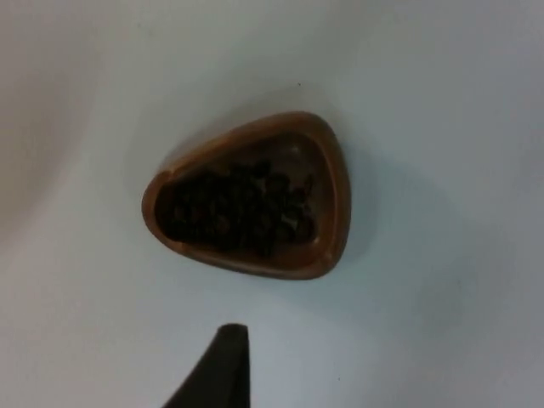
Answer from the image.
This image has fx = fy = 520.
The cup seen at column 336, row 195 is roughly 9.5 cm across.
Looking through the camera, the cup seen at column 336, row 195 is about 23.0 cm away.
